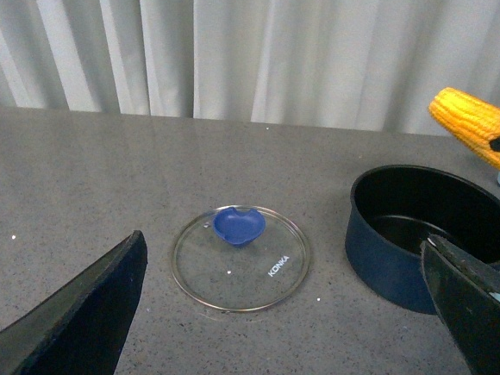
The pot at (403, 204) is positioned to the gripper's right.
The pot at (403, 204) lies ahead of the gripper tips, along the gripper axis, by 30.5 centimeters.
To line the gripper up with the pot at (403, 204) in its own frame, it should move 20.2 centimeters to the right and 20.0 centimeters down.
